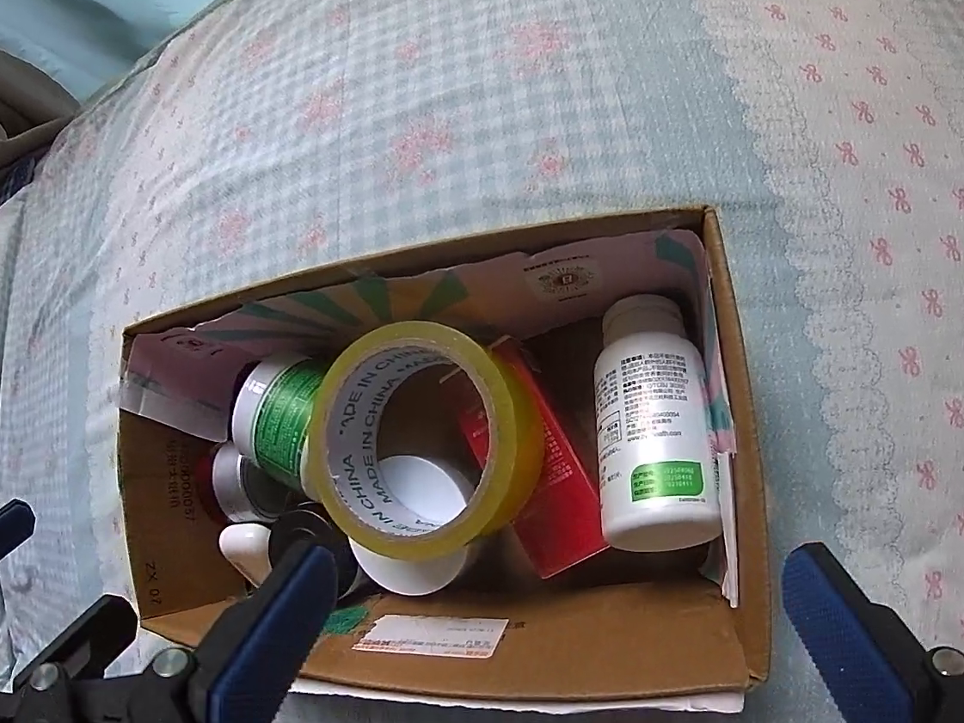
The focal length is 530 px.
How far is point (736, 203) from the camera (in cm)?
25.9
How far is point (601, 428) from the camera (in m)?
0.218
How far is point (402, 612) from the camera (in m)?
0.238
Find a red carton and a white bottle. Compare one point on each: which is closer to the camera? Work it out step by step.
Red carton: pixel (548, 464), depth ≈ 22.7 cm
White bottle: pixel (655, 430), depth ≈ 20.1 cm
Comparison: 20.1 < 22.7
Answer: white bottle
